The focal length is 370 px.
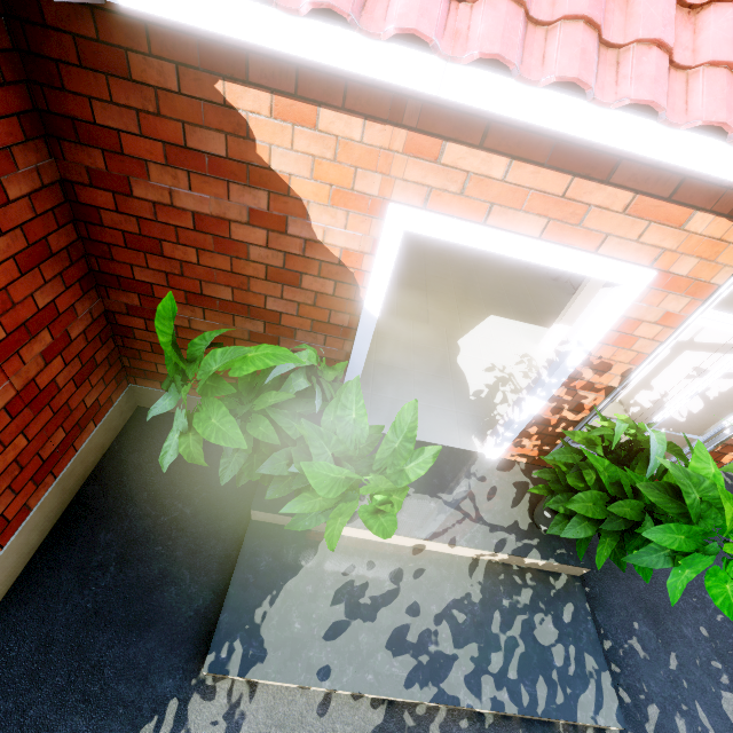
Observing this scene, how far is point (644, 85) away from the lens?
1.51 metres

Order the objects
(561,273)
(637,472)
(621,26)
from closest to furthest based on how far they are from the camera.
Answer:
(621,26)
(637,472)
(561,273)

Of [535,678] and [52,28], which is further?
[535,678]

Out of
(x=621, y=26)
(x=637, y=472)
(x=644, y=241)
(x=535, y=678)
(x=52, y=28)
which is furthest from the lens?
(x=535, y=678)

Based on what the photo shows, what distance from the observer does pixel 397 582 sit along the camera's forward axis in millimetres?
2986

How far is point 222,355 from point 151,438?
2439 millimetres

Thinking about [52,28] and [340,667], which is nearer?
[52,28]

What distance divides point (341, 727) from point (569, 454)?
8.16ft

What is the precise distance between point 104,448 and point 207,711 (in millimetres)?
2245

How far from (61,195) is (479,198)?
2570mm

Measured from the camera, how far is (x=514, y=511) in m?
3.46

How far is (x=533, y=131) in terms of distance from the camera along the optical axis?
190 cm

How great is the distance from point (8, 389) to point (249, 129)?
6.88ft

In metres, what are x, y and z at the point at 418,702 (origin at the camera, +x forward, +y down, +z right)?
(2.55, 2.34, 0.36)

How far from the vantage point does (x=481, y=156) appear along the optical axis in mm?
1994

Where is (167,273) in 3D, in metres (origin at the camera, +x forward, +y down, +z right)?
(2.66, -0.68, -1.44)

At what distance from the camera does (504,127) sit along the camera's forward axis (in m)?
1.90

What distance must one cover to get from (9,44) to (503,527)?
4520 millimetres

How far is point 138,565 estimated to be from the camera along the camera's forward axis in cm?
282

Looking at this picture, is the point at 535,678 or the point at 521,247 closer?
the point at 521,247

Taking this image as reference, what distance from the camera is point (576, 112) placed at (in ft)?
5.26

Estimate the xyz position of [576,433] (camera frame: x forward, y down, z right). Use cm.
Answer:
(287, 52, 164)

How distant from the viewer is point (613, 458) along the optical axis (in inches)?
107
